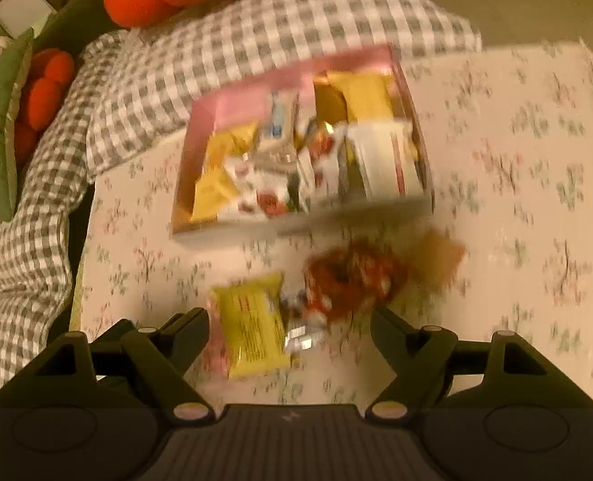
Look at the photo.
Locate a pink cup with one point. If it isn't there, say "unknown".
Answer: unknown
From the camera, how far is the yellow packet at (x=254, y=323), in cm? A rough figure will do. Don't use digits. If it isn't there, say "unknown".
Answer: twenty-six centimetres
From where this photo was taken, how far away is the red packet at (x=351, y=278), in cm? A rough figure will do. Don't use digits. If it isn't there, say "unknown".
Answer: twenty-six centimetres
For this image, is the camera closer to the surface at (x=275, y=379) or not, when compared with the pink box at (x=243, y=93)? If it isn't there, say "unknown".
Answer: yes
